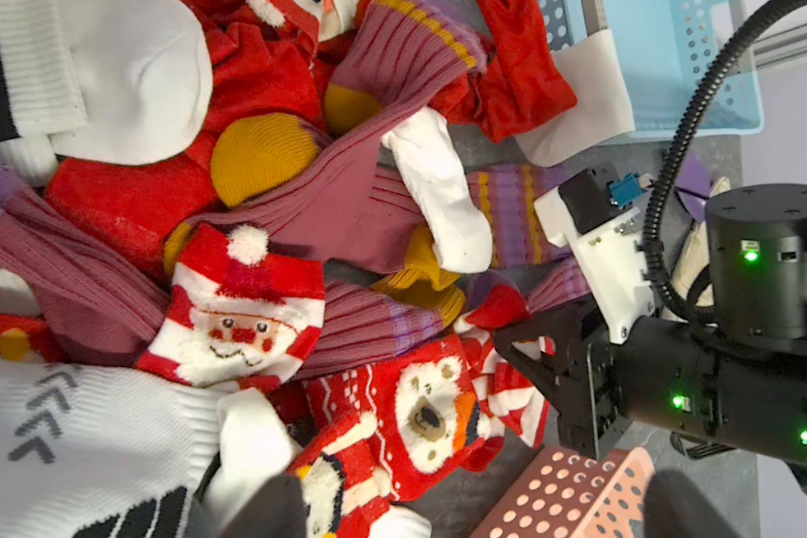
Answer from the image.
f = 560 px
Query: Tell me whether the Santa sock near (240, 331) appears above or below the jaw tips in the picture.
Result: above
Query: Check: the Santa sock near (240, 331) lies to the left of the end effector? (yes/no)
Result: yes
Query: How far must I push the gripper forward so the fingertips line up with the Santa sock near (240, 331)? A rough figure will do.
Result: about 15 cm
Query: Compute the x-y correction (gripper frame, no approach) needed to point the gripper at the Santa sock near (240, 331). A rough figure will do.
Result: left by 11 cm / down by 9 cm
